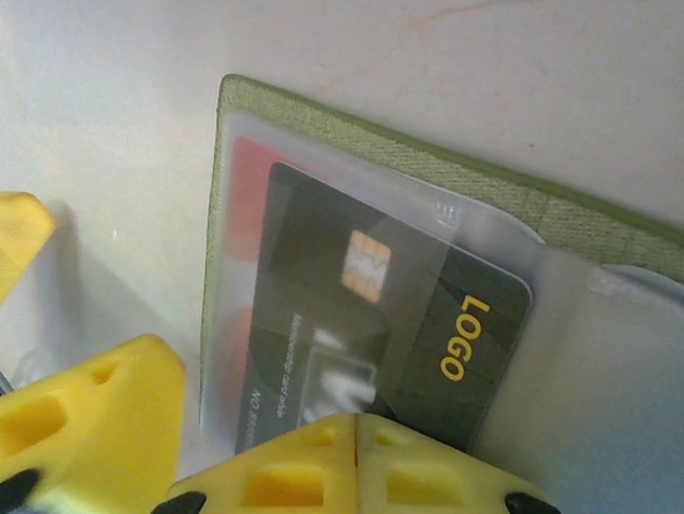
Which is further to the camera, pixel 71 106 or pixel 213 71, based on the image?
pixel 71 106

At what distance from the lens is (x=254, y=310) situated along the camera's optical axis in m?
0.121

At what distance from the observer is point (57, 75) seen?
15.9 centimetres

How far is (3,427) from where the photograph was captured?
0.272 feet

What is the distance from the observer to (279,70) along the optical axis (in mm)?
98

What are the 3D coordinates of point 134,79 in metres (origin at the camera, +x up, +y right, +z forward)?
(0.048, -0.055, 0.131)

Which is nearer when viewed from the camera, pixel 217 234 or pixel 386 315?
pixel 386 315

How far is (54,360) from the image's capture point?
23.3 cm

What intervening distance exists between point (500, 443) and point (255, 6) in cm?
9.5

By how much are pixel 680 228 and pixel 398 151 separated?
43 mm

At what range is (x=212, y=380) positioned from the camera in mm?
143

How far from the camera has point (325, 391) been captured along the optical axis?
0.110 m

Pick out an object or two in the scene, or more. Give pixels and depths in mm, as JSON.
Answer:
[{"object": "black credit card", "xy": [401, 325], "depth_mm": 92}, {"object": "olive-green card holder", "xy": [600, 219], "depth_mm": 66}]

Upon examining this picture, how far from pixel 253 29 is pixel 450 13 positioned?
4.4 cm

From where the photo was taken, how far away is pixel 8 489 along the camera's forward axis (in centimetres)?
7.1

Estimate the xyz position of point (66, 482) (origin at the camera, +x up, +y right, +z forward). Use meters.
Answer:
(-0.034, -0.042, 0.074)

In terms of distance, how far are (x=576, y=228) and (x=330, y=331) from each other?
5.4 centimetres

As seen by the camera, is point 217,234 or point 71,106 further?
point 71,106
